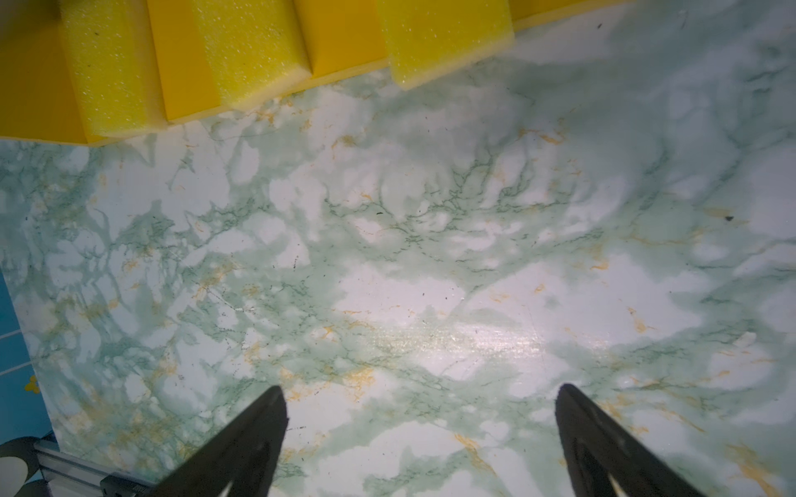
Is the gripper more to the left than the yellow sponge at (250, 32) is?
no
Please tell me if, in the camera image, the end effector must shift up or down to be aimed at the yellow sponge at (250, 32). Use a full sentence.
To point right at the yellow sponge at (250, 32), the image-frame shift for the gripper is up.
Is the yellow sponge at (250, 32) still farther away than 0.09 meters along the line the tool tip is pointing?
yes
